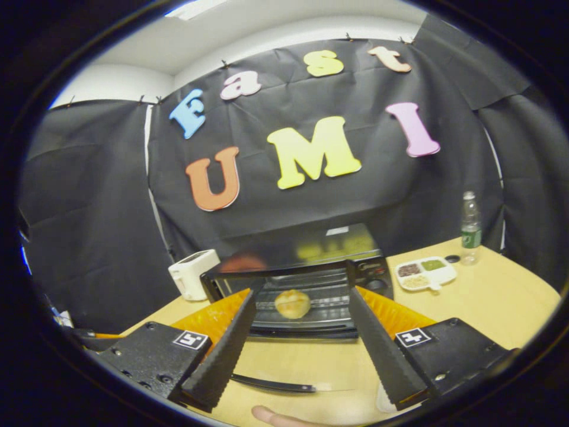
measured depth of pixel (226, 110):
840 millimeters
pixel (384, 98) range from camera:
645 millimeters
camera range to the round golden bread roll at pixel (292, 303):
349 millimeters
pixel (275, 142) camera range:
803 millimeters
the round golden bread roll at pixel (292, 303) distance from pixel (380, 341):
313 millimeters
far object pixel (149, 162) vs pixel (380, 341):
pixel (149, 162)
pixel (274, 98) distance from pixel (230, 142):
335 millimeters
